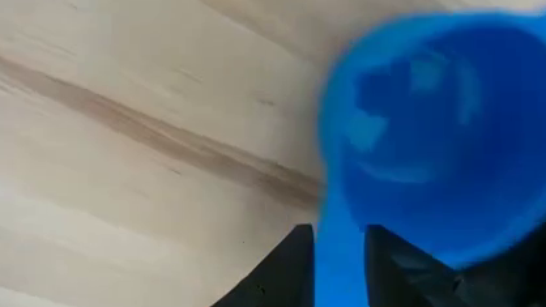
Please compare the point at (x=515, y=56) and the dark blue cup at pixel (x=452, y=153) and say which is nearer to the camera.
point at (x=515, y=56)
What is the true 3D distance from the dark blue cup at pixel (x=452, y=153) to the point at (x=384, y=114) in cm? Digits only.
3.3
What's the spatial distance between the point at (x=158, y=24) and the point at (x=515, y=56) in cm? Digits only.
11.6
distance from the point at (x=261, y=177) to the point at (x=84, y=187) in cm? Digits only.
6.8
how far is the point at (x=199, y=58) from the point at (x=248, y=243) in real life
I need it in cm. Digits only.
7.9
